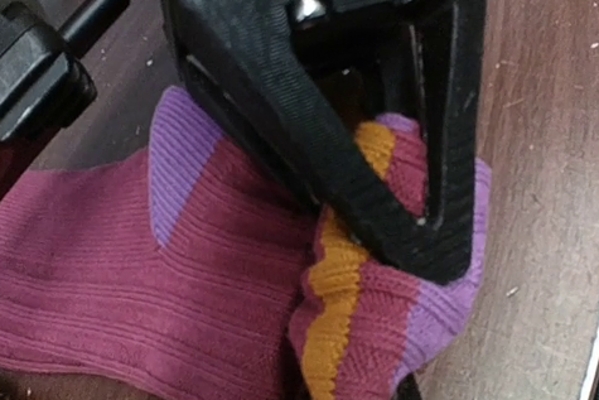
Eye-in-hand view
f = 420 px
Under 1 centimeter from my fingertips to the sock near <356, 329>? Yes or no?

No.

